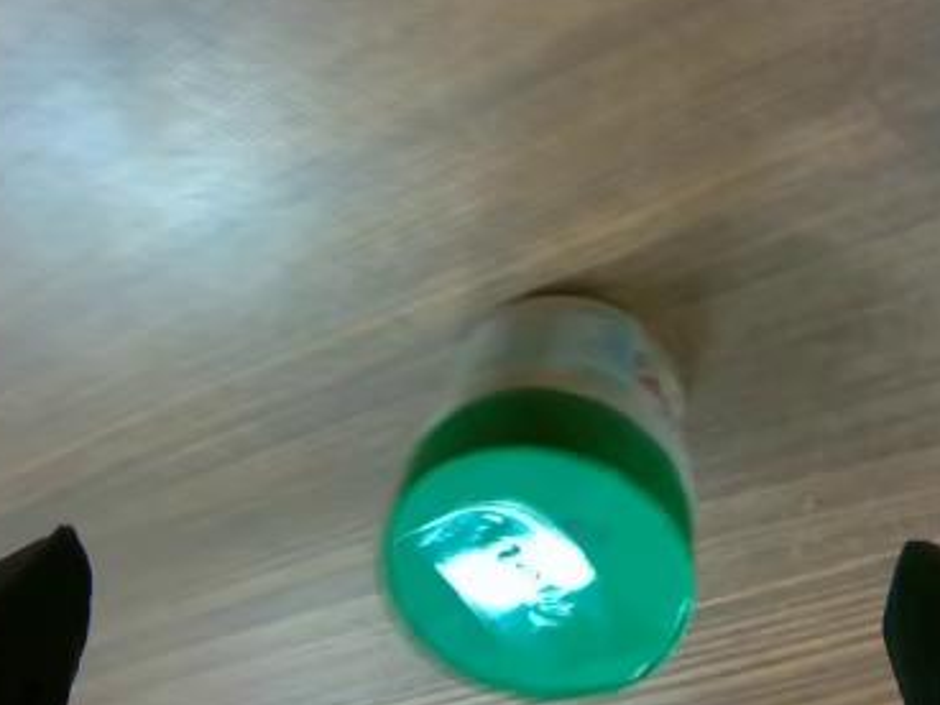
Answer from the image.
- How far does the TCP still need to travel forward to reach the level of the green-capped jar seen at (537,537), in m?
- approximately 0.023 m
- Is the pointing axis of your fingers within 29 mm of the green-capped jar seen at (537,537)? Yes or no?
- yes
